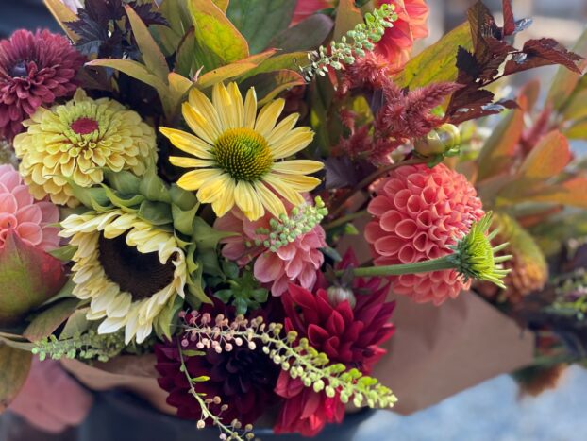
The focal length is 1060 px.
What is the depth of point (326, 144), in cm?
64.2
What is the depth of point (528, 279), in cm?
73.2
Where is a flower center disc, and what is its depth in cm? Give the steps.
Position in the image: (133, 267)
Edges: (98, 246), (164, 286)
Size in the image = √((164 − 98)² + (286 − 246)²) = 77 px
Actual size ≈ 4.3 cm
Depth = focal length × actual size / size in the image = 1060 × 4.3 / 77 = 59.2 cm
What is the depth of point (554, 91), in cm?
76.4
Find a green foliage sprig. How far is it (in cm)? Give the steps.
Position in the image: (289, 356)
Edges: (191, 318), (396, 399)
Size in the image = √((396 − 191)² + (399 − 318)²) = 220 px
Actual size ≈ 11.9 cm
Depth = focal length × actual size / size in the image = 1060 × 11.9 / 220 = 57.3 cm
